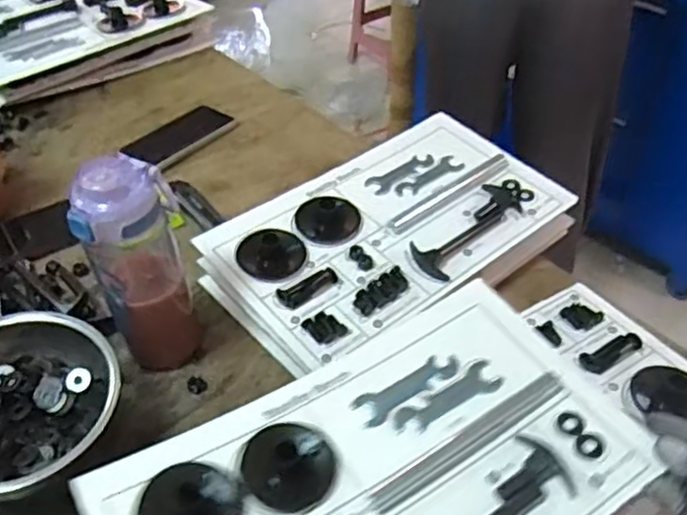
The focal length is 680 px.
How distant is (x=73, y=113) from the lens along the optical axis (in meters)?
1.052

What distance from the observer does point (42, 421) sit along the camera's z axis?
24.31 inches

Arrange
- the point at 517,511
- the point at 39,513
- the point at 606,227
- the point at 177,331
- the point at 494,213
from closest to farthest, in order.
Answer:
the point at 517,511
the point at 39,513
the point at 177,331
the point at 494,213
the point at 606,227

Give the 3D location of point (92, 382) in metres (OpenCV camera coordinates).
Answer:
(-0.234, 0.118, 0.637)

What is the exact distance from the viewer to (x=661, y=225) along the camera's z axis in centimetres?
171.5

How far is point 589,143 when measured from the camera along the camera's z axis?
50.82 inches

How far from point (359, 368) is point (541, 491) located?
173mm

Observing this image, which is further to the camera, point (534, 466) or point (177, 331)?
point (177, 331)

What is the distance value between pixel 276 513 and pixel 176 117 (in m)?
0.727

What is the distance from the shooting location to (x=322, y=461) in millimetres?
499

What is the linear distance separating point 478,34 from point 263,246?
620 millimetres

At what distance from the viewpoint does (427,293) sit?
681 millimetres

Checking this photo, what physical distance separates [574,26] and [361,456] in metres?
0.863

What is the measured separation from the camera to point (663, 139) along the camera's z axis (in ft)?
5.367

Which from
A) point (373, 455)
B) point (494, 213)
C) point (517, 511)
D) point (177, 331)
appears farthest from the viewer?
point (494, 213)

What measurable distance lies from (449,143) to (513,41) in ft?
1.218

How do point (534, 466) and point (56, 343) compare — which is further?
point (56, 343)

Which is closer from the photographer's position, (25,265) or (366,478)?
(366,478)

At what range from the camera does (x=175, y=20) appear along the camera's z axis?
1.180m

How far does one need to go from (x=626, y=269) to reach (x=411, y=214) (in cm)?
125.4

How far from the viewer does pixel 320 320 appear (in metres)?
0.659

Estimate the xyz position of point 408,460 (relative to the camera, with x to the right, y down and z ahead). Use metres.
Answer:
(0.050, 0.154, 0.505)

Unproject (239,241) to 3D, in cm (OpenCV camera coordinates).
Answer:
(-11.0, -1.5, 73.7)
